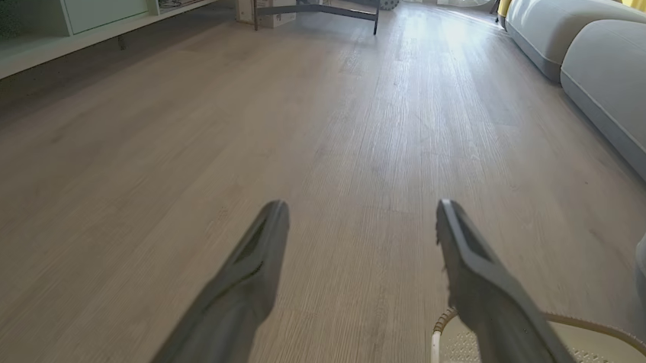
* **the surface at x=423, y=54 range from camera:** 205 cm
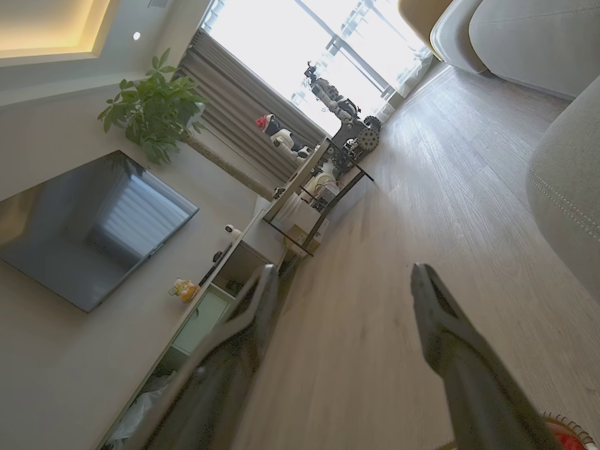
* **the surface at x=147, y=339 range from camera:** 202 cm
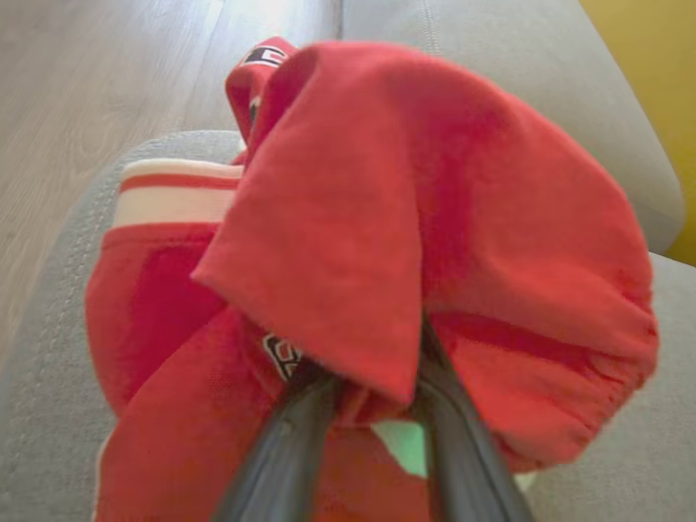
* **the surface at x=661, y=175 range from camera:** 58 cm
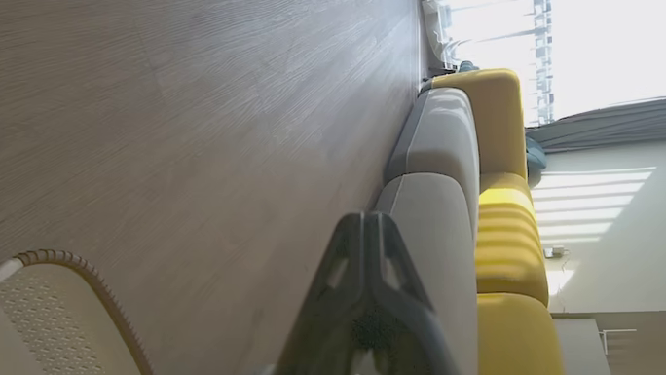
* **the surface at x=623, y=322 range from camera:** 223 cm
